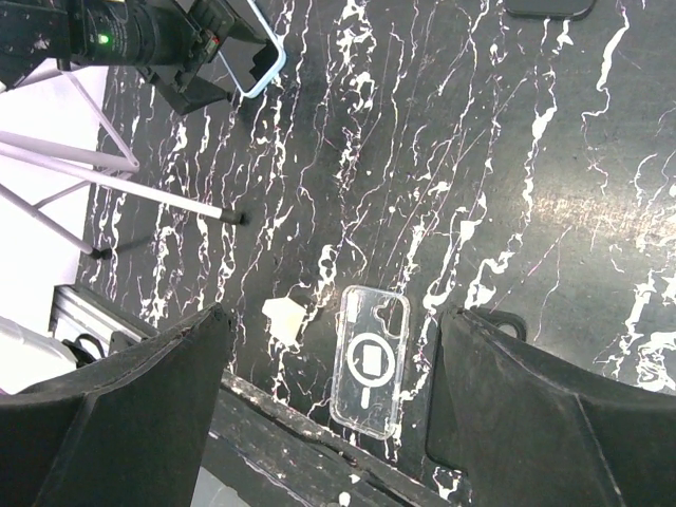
Question: Let me know the depth of the spot at pixel (312, 179).
a: 36 inches
b: 19 inches
Answer: b: 19 inches

Question: Given the spot at pixel (187, 400) and the spot at pixel (543, 166), return the one farther from the camera.
a: the spot at pixel (543, 166)
b: the spot at pixel (187, 400)
Answer: a: the spot at pixel (543, 166)

Question: Depth to the spot at pixel (123, 319), please.
a: 27 inches
b: 13 inches
Answer: a: 27 inches

Question: nearer the camera? the spot at pixel (205, 475) or the spot at pixel (94, 33)
a: the spot at pixel (94, 33)
b: the spot at pixel (205, 475)
Answer: a: the spot at pixel (94, 33)

Question: How long would a straight line from the spot at pixel (189, 419) to the spot at pixel (205, 475) be?
a: 22 inches
b: 13 inches
Answer: a: 22 inches

Question: Compute the depth of the spot at pixel (189, 419) in camera coordinates.
a: 4 inches
b: 7 inches
Answer: a: 4 inches

